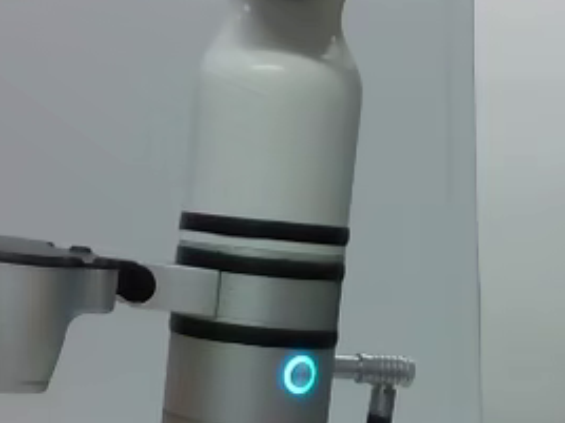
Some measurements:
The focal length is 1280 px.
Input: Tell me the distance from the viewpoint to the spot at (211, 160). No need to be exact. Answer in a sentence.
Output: From the lens, the spot at (211, 160) is about 42 centimeters away.
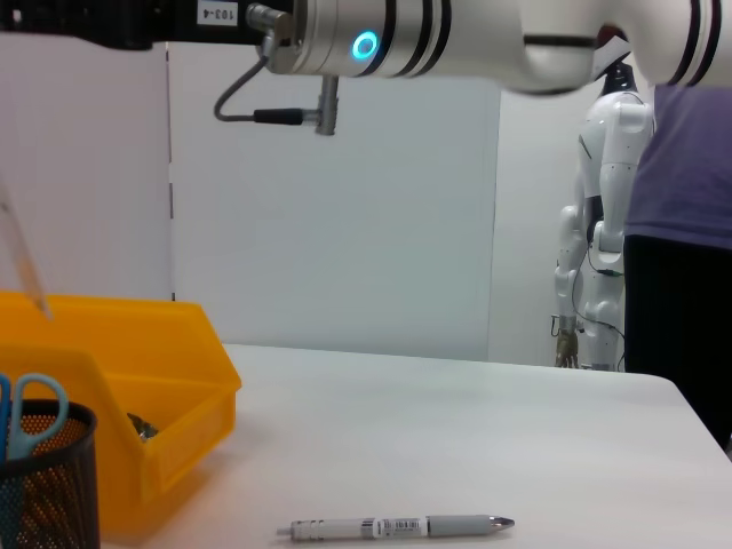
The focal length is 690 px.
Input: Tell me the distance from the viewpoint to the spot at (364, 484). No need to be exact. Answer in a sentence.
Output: From the lens, the spot at (364, 484) is about 50 centimeters away.
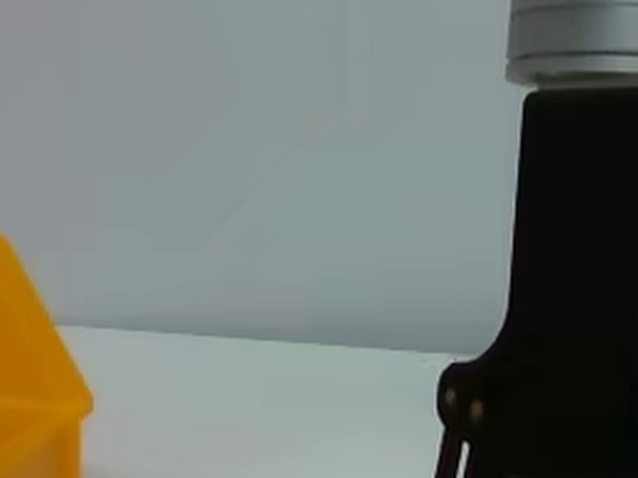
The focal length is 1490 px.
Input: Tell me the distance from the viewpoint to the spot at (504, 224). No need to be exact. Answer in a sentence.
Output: From the lens, the spot at (504, 224) is about 84 centimeters away.
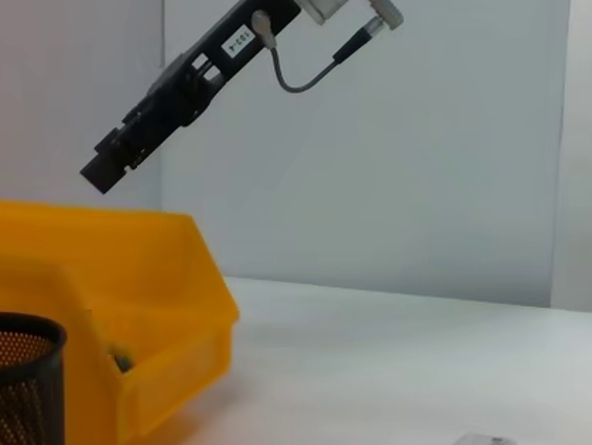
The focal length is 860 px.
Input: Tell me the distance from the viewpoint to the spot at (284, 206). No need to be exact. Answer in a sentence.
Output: From the lens, the spot at (284, 206) is about 87 centimeters away.
